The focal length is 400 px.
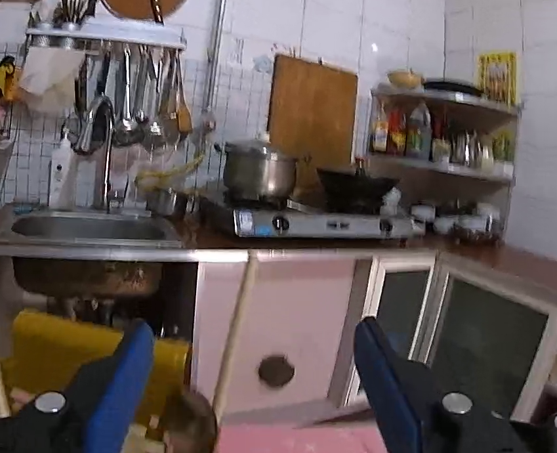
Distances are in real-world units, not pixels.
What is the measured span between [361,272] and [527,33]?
147.1 centimetres

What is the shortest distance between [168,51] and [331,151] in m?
0.831

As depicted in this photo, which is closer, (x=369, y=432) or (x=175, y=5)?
(x=369, y=432)

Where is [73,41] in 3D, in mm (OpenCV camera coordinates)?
(-702, -640, 1164)

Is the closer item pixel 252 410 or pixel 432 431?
pixel 432 431

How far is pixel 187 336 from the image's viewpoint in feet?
3.656

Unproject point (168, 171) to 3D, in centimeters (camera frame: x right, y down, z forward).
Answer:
(-40.8, -20.4, 145.8)

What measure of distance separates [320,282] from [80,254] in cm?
73.9

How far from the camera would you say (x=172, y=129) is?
1404 millimetres

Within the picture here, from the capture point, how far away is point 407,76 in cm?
172.2

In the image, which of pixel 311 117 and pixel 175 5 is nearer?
pixel 175 5

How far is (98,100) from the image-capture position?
1.121 metres

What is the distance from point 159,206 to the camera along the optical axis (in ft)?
4.642

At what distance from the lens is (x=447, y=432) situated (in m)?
0.072

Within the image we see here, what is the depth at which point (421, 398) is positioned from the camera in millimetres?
83

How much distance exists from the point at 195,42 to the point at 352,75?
0.746 m

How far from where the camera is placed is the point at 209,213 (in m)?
1.342
